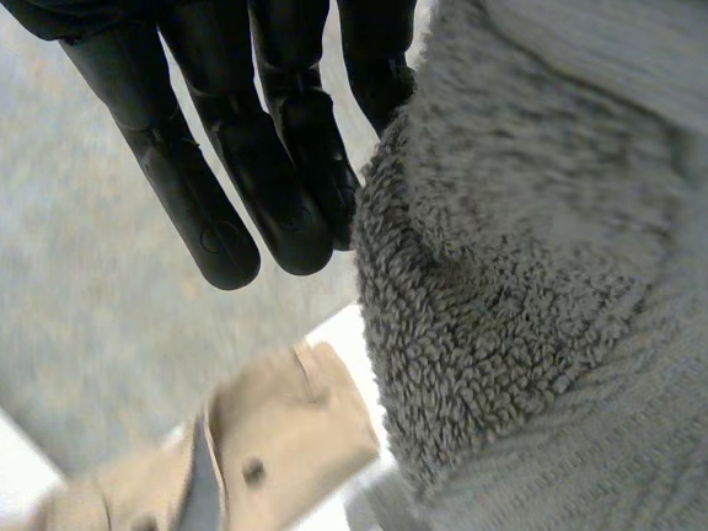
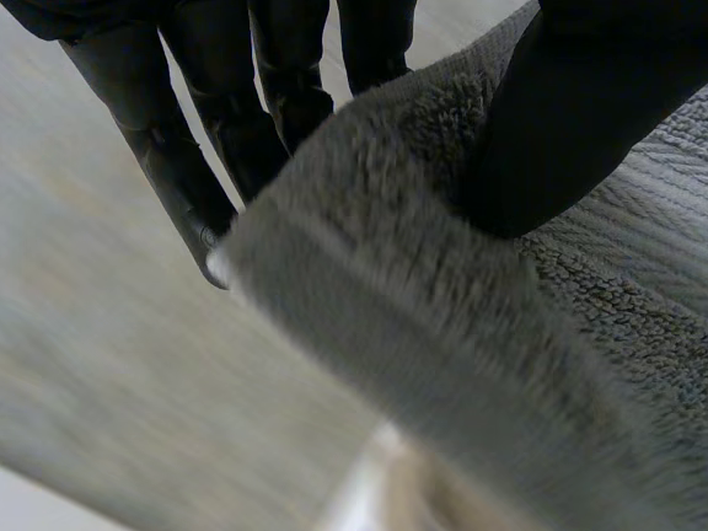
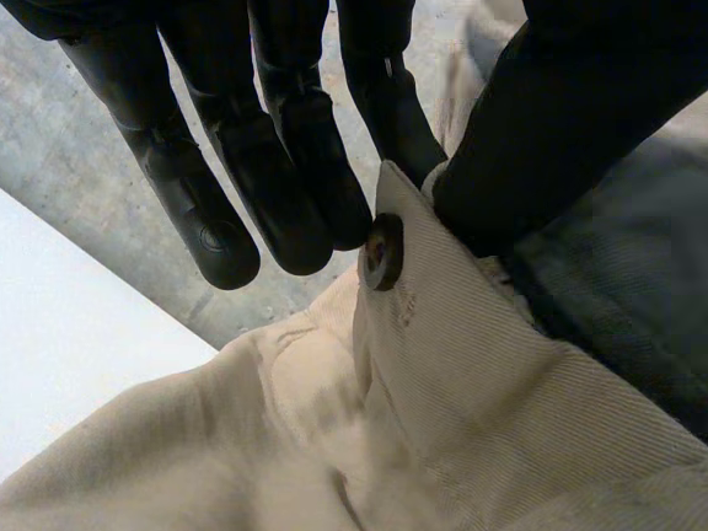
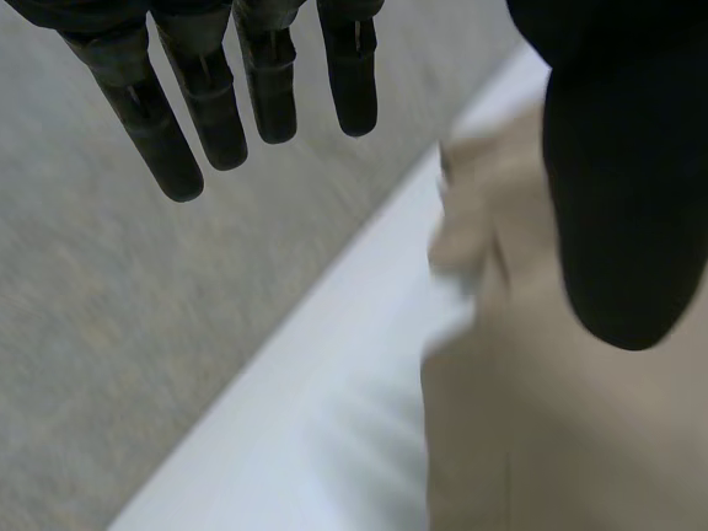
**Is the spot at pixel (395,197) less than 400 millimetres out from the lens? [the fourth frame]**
no

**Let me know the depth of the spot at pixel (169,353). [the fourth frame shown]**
538 millimetres

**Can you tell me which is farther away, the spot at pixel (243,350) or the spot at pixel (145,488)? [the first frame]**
the spot at pixel (243,350)

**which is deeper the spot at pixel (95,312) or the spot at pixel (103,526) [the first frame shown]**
the spot at pixel (95,312)

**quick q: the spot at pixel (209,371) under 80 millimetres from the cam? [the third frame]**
no

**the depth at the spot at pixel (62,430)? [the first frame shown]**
589 millimetres

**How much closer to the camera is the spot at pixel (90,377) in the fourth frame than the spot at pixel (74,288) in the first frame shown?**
77 millimetres

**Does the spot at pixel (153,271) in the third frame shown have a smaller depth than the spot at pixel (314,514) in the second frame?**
yes

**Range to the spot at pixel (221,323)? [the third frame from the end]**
537 millimetres

